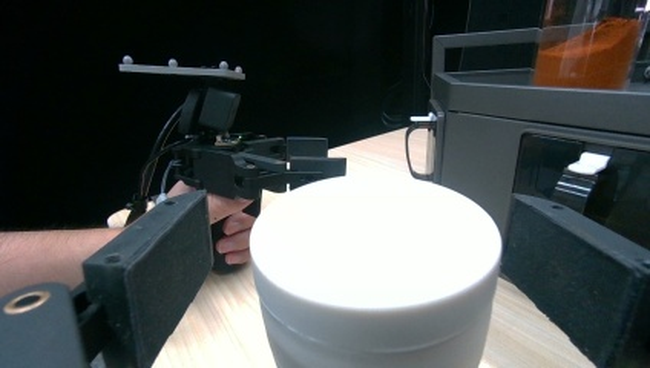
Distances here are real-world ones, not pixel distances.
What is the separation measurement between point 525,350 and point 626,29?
0.202 metres

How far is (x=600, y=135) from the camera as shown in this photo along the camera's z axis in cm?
17.8

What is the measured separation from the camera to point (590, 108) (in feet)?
0.586

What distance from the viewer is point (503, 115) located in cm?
22.0

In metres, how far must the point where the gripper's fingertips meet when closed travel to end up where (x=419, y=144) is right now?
0.569

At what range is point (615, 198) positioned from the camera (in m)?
0.176

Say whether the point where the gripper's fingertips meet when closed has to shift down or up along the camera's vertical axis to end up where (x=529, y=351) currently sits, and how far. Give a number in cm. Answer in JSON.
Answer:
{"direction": "down", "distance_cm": 9.5}

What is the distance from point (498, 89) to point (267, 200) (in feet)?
0.975

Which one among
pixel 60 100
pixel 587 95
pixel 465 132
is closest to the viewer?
pixel 587 95

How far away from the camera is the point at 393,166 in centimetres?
53.6

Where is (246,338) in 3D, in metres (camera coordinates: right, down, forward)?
(-0.052, 0.103, 0.222)

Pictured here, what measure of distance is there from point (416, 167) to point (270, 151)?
30.6cm

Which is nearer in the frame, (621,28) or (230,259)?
(621,28)

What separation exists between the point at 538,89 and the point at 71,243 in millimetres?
328

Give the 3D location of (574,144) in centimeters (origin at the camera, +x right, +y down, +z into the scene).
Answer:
(14.1, -2.2, 18.7)

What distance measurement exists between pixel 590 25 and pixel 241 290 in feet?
0.983

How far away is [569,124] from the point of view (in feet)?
0.627

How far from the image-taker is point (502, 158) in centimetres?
22.7

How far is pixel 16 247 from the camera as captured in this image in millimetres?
232

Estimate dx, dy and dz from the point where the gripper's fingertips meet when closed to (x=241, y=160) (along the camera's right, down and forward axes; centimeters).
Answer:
(-6.5, -2.3, 11.5)

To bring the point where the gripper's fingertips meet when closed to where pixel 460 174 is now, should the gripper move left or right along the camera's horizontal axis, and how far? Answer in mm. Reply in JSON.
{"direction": "right", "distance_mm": 96}

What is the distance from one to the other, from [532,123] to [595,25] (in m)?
0.069

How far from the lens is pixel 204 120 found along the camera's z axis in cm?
25.5

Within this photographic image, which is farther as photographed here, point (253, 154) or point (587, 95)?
point (253, 154)

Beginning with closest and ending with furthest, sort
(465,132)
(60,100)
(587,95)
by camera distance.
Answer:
(587,95), (465,132), (60,100)

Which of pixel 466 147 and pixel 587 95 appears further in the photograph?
pixel 466 147

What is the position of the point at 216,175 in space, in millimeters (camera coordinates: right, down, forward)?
(-76, -6, 234)
